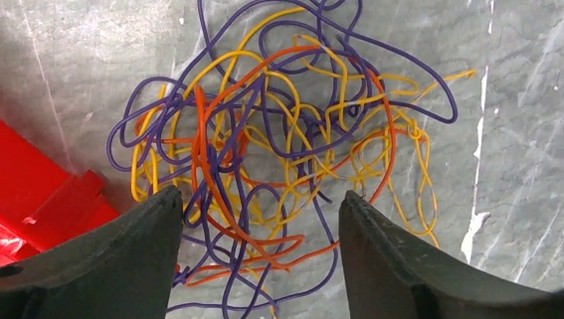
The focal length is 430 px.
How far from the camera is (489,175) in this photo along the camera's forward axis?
0.799 feet

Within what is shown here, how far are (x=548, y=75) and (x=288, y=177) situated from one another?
0.15 m

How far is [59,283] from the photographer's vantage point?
6.7 centimetres

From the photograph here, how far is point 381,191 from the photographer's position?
23.5cm

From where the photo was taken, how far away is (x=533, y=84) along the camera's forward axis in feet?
0.76

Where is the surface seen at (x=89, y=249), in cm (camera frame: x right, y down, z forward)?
(-4.0, 1.9, 8.9)

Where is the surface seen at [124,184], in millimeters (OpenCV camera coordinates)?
(-78, 12, 213)

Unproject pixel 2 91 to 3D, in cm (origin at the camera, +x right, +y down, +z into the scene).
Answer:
(-12.8, -3.1, 19.2)

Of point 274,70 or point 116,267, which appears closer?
point 116,267

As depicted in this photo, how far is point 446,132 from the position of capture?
232 mm

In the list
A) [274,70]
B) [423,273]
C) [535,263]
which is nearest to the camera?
[423,273]

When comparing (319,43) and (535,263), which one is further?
(535,263)

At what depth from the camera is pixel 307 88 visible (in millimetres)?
214

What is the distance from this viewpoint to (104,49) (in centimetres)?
19.4

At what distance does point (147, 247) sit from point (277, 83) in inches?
4.80

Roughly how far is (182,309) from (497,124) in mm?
201

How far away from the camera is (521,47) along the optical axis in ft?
0.74

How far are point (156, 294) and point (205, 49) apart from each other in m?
0.12

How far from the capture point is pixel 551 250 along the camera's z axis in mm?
264

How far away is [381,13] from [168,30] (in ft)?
0.34

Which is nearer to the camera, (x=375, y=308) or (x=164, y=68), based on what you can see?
(x=375, y=308)

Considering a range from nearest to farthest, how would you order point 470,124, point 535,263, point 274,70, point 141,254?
point 141,254, point 274,70, point 470,124, point 535,263

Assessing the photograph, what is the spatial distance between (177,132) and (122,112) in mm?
27
